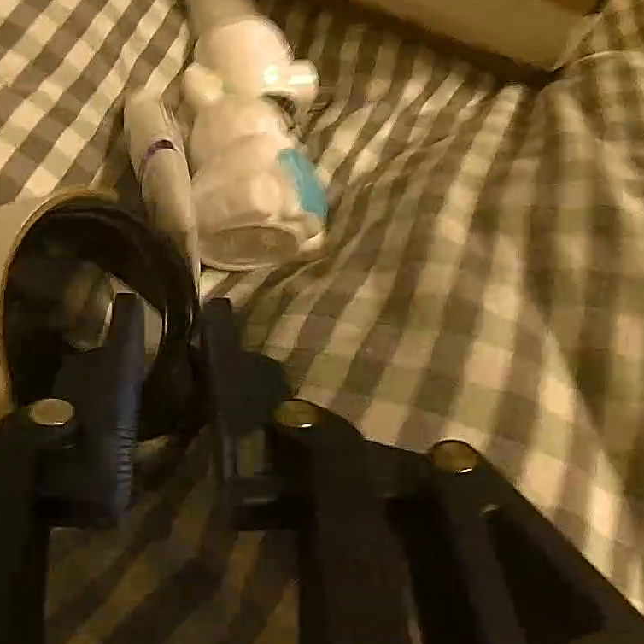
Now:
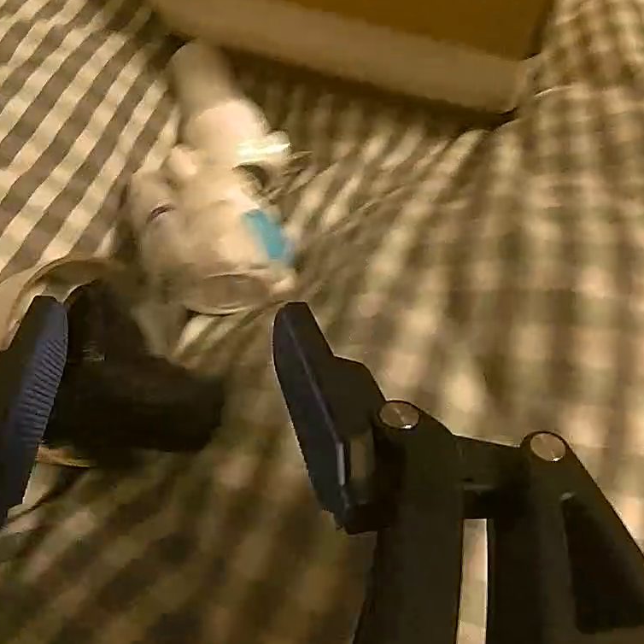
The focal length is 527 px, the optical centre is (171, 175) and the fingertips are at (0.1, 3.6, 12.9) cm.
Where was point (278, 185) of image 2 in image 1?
[301, 122]
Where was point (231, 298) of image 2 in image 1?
[248, 253]
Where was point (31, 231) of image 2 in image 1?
[11, 157]
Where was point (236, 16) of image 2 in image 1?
out of view
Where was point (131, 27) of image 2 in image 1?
out of view
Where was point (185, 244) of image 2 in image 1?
[198, 185]
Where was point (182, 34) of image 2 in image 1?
out of view
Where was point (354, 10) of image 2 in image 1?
out of view
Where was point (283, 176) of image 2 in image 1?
[308, 112]
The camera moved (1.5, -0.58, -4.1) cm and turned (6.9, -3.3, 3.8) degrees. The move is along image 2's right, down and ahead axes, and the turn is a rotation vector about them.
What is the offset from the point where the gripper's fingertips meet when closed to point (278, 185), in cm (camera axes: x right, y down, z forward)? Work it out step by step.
Match in image 1: (301, 122)
Lens distortion: small
Corrected for the turn = (301, 122) rotated by (-6.9, 3.3, -3.8) degrees = (331, 176)
Disparity in x = 331 - 278 = 53 px
Pixels from centre = 331 - 171 = 160 px
Depth = (focal length * move right - pixels from centre * move ahead) / disparity = (527 * 1.5 - 160 * (-4.1)) / 53 = (790.5 - (-656)) / 53 = 1446.5 / 53 = 27.3 cm
Right of the camera = (x - centre x) * depth / focal length = (278 - 171) * 27.3 / 527 = 5.5 cm
Down from the camera = (y - centre y) * depth / focal length = (185 - 175) * 27.3 / 527 = 0.5 cm
Offset = (right, down, depth) - fingertips = (5.5, 0.5, 27.3) - (0.1, 3.6, 12.9) = (5.4, -3.1, 14.4) cm
Is that point where the fingertips would close? no
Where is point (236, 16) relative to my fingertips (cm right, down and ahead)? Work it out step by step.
Match in image 1: out of view, so can't triangulate
Depth ≈ 27.4 cm
Right of the camera ≈ 3.5 cm
Down from the camera ≈ -8.6 cm
Offset = (right, down, depth) - fingertips = (3.5, -8.6, 27.4) - (0.1, 3.6, 12.9) = (3.4, -12.2, 14.5) cm
Is that point where the fingertips would close? no
